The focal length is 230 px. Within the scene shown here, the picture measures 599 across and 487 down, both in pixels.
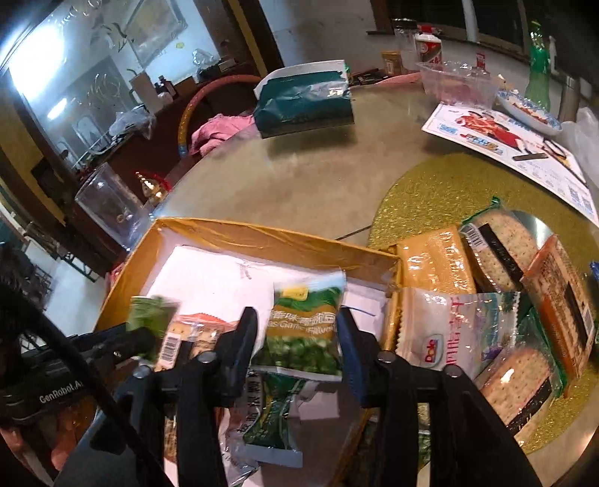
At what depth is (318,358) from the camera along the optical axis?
110 millimetres

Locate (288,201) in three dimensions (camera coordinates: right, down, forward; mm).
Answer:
(-11, -62, 271)

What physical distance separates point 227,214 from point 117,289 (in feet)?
0.55

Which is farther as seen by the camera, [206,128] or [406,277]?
[206,128]

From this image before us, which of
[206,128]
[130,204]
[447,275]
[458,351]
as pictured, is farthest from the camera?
[206,128]

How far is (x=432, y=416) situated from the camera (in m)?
0.05

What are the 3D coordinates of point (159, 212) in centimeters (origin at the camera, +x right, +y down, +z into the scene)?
(-23.0, -6.9, 33.3)

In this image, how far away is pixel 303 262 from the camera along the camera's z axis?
0.514 ft

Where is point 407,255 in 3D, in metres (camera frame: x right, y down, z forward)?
(0.067, 0.001, 0.128)

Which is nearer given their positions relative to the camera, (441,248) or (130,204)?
(441,248)

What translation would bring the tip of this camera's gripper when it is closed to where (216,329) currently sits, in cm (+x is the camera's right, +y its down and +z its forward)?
(-5.4, 1.3, 1.0)

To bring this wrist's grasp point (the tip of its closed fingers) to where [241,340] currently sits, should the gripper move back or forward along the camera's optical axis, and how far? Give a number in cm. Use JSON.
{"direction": "back", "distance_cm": 4.1}

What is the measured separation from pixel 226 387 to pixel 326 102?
0.31 meters

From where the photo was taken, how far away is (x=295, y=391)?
0.10 metres

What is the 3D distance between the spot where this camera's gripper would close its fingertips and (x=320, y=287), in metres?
0.02

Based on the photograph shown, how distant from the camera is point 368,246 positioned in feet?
0.60

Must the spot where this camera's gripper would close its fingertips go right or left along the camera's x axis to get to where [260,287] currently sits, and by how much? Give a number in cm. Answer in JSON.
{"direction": "left", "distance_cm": 2.8}

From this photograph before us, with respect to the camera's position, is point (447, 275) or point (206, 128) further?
point (206, 128)

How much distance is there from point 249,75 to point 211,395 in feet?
5.06

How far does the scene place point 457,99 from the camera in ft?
0.89

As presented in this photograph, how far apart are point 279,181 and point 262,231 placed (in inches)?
6.63

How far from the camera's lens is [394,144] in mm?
275

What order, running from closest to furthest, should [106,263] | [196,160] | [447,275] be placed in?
[447,275], [196,160], [106,263]

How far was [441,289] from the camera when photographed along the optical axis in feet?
0.37

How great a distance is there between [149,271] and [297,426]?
198mm

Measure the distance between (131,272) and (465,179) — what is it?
0.35 metres

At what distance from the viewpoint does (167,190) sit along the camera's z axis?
37.8 cm
